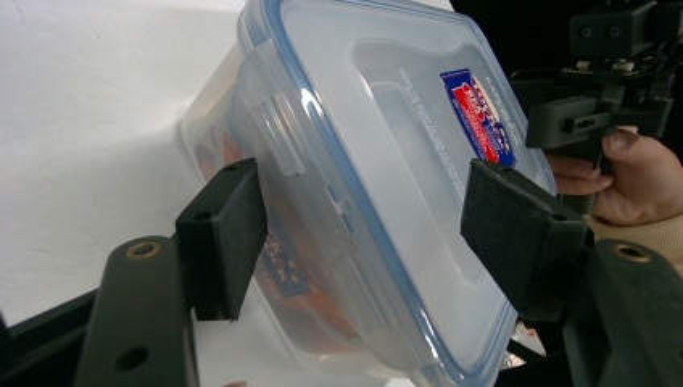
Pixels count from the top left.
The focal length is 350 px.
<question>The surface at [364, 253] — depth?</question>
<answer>Around 7.4 cm.</answer>
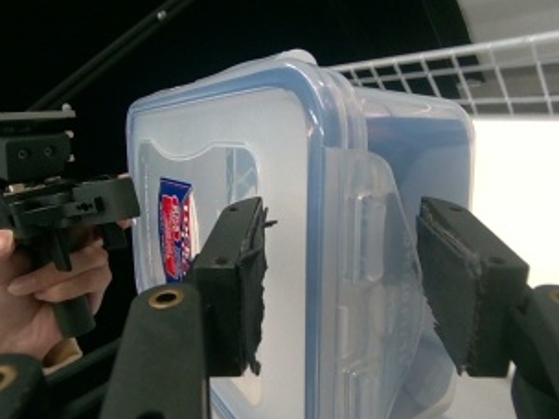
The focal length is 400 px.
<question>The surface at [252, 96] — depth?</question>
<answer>Around 12.8 cm.</answer>
